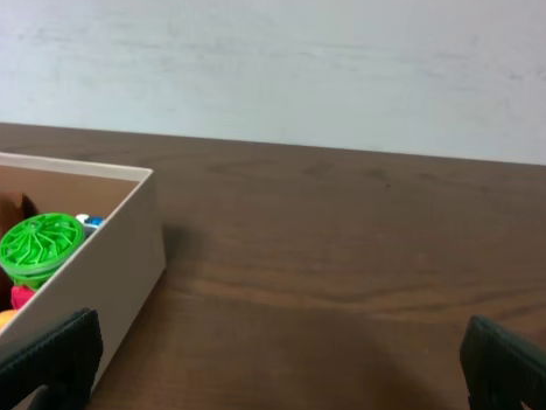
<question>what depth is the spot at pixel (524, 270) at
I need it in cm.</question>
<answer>About 37.3 cm</answer>
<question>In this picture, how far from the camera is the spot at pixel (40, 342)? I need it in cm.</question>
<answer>About 7.5 cm</answer>
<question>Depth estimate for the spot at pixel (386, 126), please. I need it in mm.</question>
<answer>About 562 mm</answer>
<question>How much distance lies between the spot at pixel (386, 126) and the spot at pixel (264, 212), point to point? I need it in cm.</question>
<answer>About 25.0 cm</answer>
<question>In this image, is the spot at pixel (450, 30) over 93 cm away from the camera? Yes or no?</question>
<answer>No</answer>
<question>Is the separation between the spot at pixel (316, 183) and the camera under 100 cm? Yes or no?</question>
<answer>Yes</answer>
